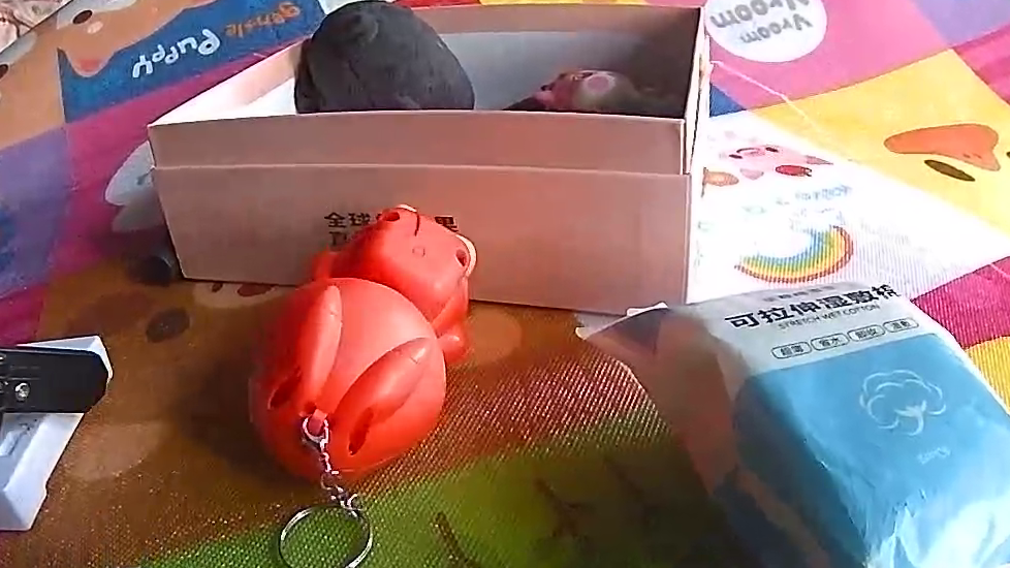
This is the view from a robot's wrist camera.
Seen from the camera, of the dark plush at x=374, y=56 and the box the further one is the dark plush.
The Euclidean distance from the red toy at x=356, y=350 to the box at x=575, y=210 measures 9.3 cm.
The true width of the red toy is 4.5 cm.
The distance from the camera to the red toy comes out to 18.0 cm.
